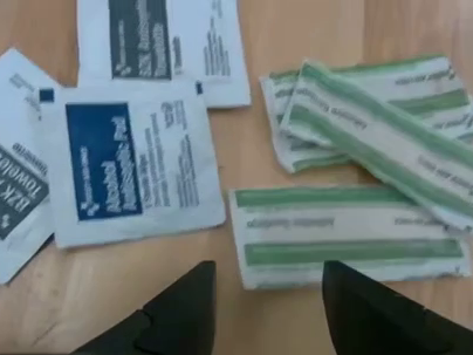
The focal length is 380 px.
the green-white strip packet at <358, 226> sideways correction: 3 cm to the right
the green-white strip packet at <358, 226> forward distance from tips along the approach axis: 2 cm
